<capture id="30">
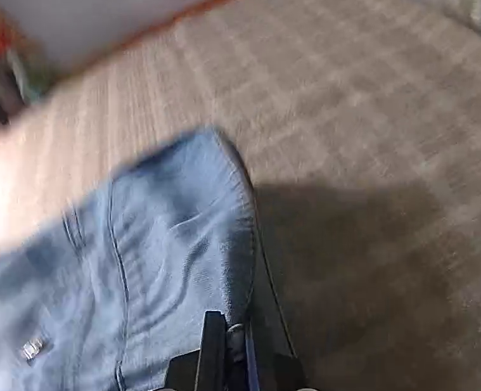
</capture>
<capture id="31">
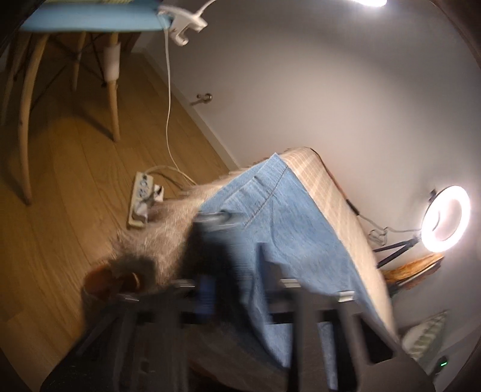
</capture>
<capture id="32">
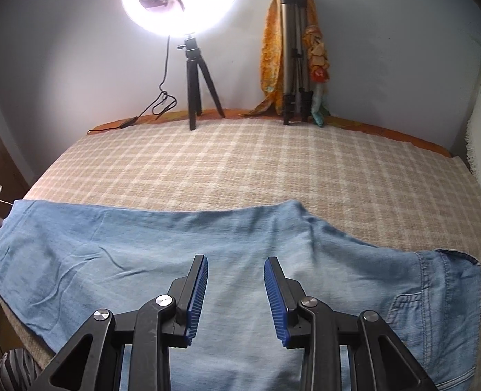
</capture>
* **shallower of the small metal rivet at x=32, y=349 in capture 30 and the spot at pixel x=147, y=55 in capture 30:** The small metal rivet at x=32, y=349 in capture 30
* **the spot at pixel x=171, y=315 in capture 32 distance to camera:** 6.7 centimetres
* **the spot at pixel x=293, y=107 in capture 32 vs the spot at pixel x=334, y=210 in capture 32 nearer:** The spot at pixel x=334, y=210 in capture 32
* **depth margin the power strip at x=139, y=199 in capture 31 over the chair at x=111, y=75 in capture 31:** 17.7 centimetres
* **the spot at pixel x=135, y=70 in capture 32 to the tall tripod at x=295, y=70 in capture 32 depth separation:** 10.1 centimetres
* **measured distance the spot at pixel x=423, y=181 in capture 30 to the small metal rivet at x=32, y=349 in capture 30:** 25.3 centimetres
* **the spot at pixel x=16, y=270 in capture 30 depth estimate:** 23.7 centimetres
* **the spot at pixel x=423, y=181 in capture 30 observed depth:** 20.8 centimetres
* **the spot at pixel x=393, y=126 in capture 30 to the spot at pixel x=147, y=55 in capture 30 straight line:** 33.8 centimetres
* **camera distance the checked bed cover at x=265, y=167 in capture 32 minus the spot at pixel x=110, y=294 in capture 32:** 15.2 centimetres
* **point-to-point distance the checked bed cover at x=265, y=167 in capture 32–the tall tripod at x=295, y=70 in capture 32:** 22.4 centimetres
